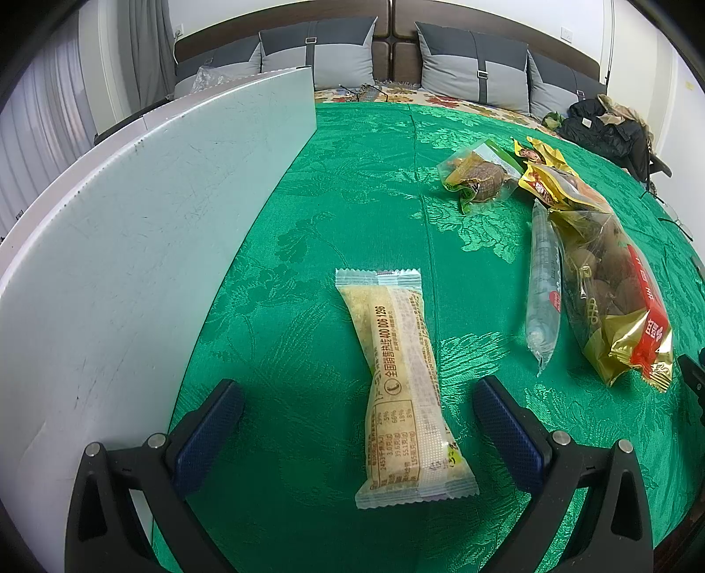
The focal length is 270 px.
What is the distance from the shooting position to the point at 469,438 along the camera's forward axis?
3.81 inches

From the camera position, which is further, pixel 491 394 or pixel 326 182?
pixel 326 182

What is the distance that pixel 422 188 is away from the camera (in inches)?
8.45

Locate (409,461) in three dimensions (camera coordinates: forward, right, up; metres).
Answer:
(0.079, 0.018, -0.053)

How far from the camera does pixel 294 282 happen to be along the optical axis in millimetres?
151

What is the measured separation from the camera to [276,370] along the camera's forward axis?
0.392 ft

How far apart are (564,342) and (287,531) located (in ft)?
0.547

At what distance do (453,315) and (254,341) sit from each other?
102 millimetres

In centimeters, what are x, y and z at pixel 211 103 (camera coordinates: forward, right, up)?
(10.2, -7.8, 10.7)

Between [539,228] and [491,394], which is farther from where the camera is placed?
[539,228]

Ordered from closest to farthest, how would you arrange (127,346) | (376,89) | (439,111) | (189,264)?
(127,346) < (189,264) < (439,111) < (376,89)

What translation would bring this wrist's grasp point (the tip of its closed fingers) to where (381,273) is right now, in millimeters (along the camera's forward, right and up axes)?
(2, 13, 49)

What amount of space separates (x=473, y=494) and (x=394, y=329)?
7.6 cm

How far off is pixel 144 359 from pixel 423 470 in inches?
4.59

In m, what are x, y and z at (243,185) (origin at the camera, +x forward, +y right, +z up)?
(0.162, -0.077, 0.079)

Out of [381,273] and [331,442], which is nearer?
[331,442]

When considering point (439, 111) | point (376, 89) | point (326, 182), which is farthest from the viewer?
point (376, 89)

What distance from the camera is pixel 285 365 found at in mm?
121

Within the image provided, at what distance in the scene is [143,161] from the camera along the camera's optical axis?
0.071 meters

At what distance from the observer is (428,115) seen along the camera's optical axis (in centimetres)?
38.9

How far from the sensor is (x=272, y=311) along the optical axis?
13.9 centimetres

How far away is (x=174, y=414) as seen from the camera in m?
0.103

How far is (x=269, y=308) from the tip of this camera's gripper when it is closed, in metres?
0.057

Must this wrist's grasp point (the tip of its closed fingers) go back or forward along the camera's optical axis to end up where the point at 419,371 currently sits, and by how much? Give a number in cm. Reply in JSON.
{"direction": "back", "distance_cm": 3.1}

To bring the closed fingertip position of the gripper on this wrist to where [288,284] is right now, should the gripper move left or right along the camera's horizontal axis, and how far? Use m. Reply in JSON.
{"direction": "left", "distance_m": 0.038}

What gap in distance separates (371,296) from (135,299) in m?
0.102

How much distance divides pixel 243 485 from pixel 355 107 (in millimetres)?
554
